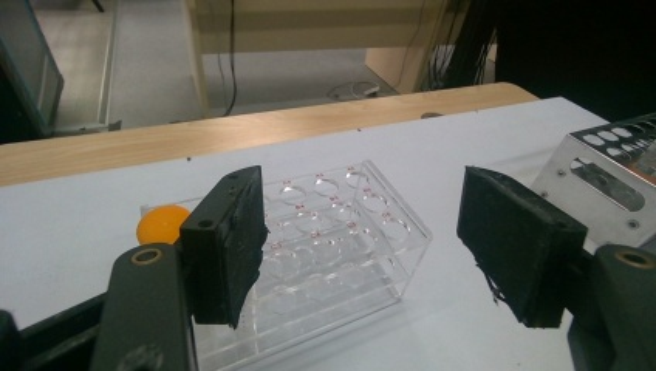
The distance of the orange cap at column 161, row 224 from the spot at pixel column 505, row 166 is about 382 millimeters.
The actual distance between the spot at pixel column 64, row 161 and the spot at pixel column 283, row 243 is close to 300 millimeters.
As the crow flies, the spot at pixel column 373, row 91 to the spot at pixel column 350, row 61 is 490 millimeters.
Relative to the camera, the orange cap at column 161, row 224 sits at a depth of 124 millimeters.
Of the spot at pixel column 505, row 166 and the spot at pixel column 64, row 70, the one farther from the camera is the spot at pixel column 64, row 70.
